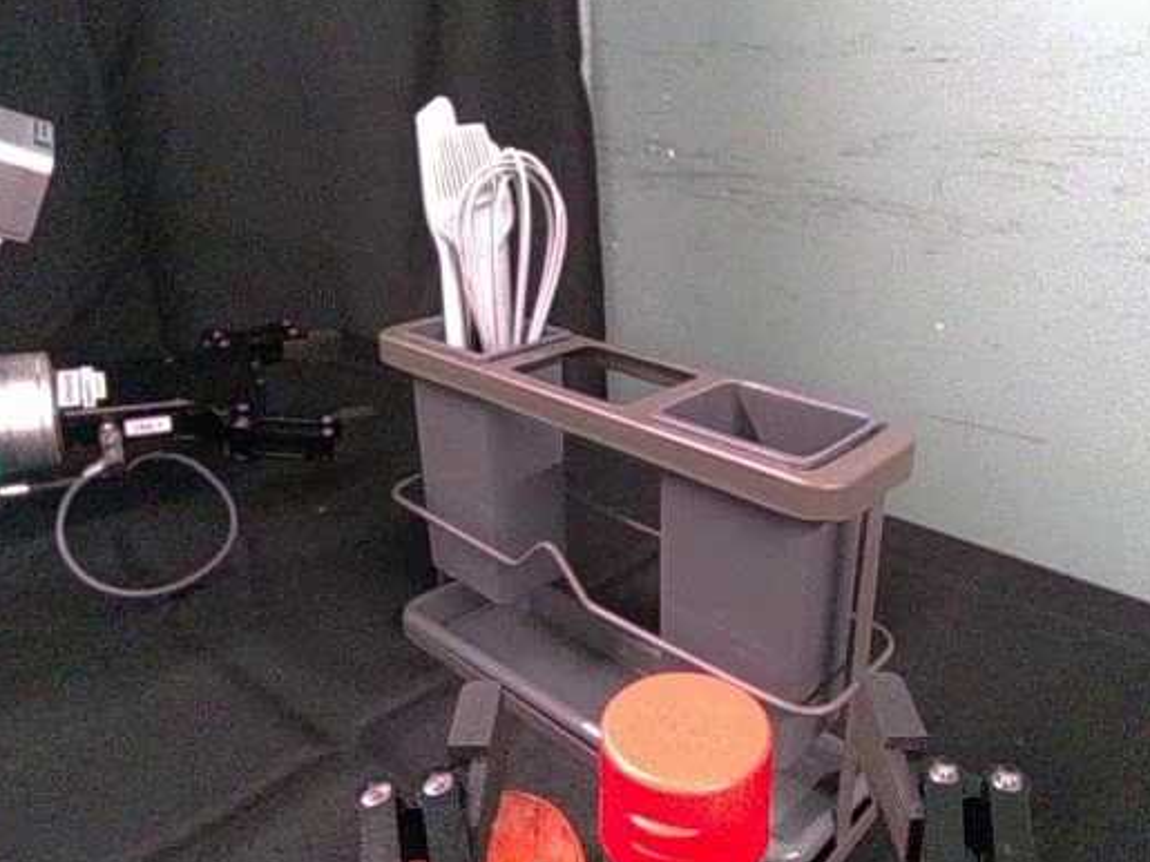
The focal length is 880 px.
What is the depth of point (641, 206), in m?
1.015
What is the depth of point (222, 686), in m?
0.417
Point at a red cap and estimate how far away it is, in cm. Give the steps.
Pixel: (684, 784)
Endpoints: (599, 779), (773, 779)
Size in the image = 773 − 599 = 174 px
Actual size ≈ 2.8 cm
Depth = focal length × actual size ÷ size in the image = 880 × 2.8 ÷ 174 = 14.2 cm
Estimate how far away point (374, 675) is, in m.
0.423
